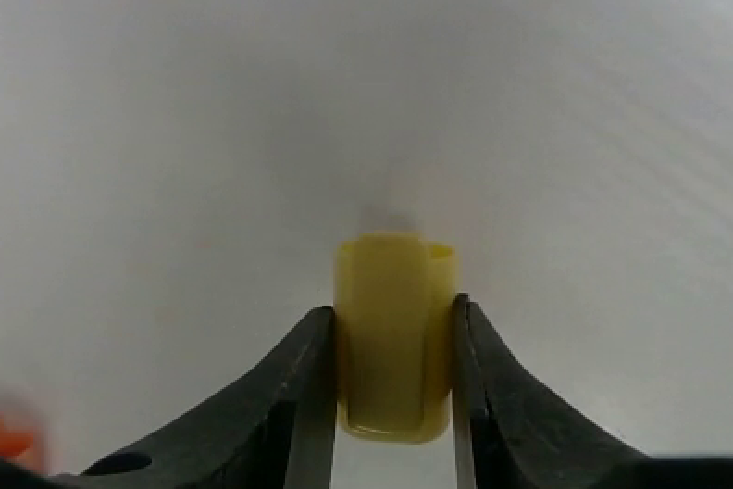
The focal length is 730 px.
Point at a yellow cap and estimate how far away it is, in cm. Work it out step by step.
Pixel: (395, 278)
Opposite edges: (396, 234), (396, 439)
Span in the image = 439 - 234 = 205 px
Real span: about 3.8 cm
Distance = focal length * real span / span in the image = 730 * 3.8 / 205 = 13.5 cm
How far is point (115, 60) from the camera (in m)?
0.161
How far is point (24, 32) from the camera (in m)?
0.161
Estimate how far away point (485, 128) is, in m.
0.156
